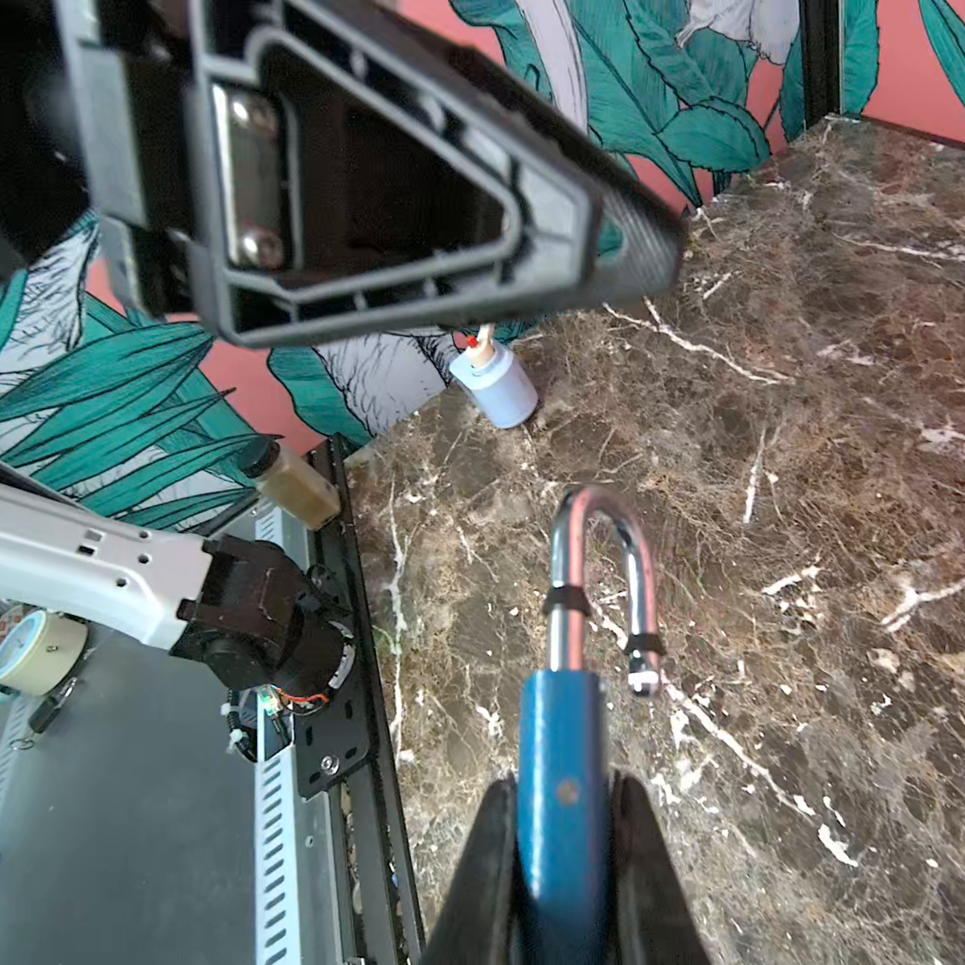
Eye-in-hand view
Operator: A rope from the camera is just long enough to reach the small pale bottle at [501, 389]. Would it reach the blue padlock too?
Robot: yes
Operator: In a depth visualization where nearer surfaces are drawn brighter, which would appear brighter, the blue padlock or the small pale bottle at [501, 389]?
Robot: the blue padlock
